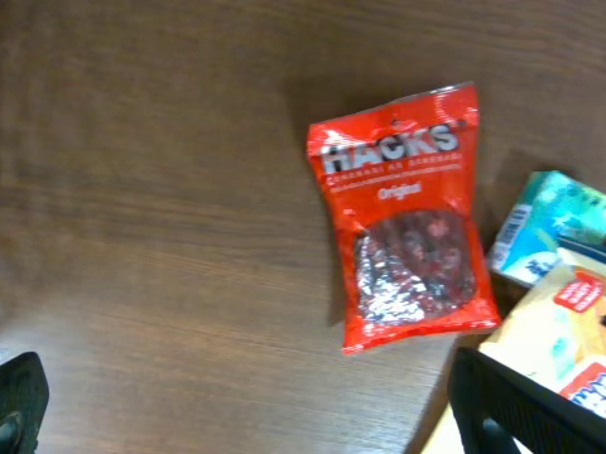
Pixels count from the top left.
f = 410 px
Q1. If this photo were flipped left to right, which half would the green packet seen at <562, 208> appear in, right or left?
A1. Left.

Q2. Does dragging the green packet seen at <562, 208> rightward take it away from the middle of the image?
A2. Yes.

